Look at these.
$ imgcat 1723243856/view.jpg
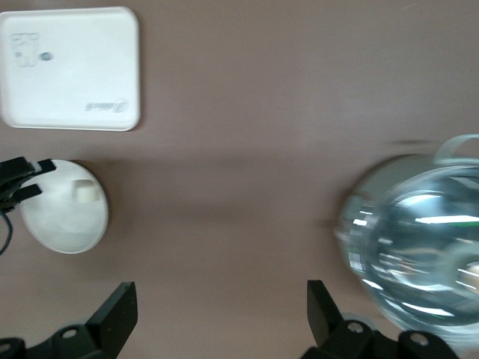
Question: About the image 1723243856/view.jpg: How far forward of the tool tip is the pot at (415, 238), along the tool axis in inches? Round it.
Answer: 11 inches

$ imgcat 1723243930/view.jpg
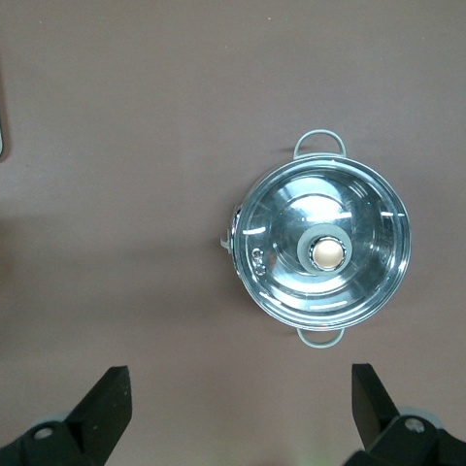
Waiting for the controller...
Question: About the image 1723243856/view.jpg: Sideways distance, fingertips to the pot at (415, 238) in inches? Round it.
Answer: 11 inches right

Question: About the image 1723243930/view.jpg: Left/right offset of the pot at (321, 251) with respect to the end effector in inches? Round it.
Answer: 3 inches right

